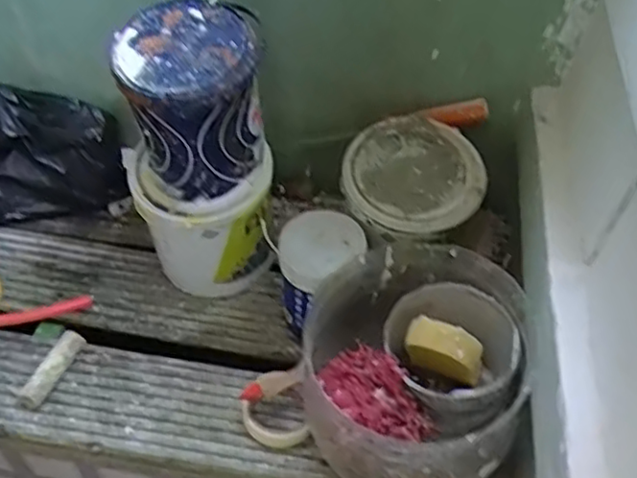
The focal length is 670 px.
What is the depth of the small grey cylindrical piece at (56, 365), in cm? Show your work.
Edges: (79, 334), (23, 406)
Real size ~ 11.9 cm
Size in pixels = sqrt((79 - 23)**2 + (406 - 334)**2) = 91 px
Distance = focal length * real size / size in pixels = 670 * 11.9 / 91 = 87.6 cm
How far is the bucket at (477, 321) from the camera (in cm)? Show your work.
Edges: (413, 290), (496, 415)
Real size ~ 16.9 cm
Size in pixels = sqrt((496 - 413)**2 + (415 - 290)**2) = 150 px
Distance = focal length * real size / size in pixels = 670 * 16.9 / 150 = 75.5 cm
